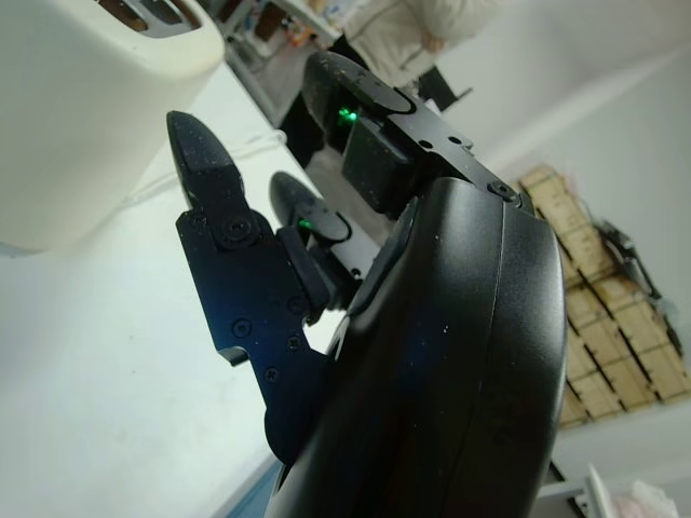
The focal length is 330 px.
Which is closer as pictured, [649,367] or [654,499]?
[654,499]

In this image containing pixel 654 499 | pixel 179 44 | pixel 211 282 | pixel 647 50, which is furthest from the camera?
pixel 647 50

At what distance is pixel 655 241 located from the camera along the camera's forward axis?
9.323ft

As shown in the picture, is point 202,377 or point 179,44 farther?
point 202,377

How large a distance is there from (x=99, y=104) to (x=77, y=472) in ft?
0.631

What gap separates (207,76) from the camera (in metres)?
0.186

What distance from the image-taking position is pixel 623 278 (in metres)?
2.794

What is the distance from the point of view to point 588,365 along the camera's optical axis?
9.678 ft

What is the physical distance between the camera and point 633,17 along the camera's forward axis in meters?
2.710

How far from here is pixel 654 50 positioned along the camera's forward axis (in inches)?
106.29

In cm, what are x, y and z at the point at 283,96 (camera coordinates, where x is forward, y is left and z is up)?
(273.6, 44.6, 133.4)

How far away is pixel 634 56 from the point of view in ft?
9.092

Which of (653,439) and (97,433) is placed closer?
(97,433)

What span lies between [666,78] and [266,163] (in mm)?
3893

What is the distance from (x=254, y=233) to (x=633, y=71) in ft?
13.452

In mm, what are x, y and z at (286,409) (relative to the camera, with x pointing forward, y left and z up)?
(67, 10, -32)

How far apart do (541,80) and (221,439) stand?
3920mm

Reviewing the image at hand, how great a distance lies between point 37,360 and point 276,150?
444mm

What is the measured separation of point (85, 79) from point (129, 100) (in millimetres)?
17

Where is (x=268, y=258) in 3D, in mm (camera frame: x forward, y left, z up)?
(79, 17, -1)

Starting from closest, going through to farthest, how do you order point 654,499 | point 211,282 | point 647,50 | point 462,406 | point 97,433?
point 462,406, point 211,282, point 97,433, point 654,499, point 647,50

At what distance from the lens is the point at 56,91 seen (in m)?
0.132

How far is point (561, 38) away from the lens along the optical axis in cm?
295.1
